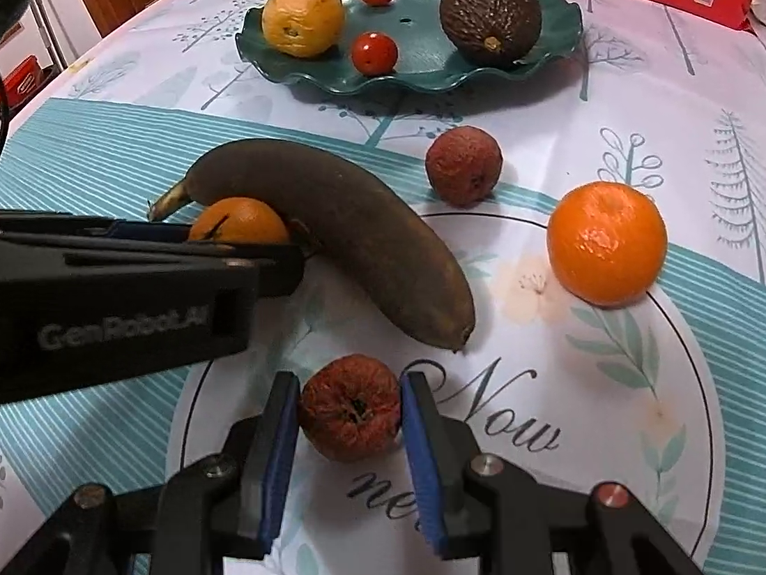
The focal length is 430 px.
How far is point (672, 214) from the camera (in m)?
0.15
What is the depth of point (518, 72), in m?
0.19
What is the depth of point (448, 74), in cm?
21.7
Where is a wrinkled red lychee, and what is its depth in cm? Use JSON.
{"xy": [348, 407], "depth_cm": 10.8}
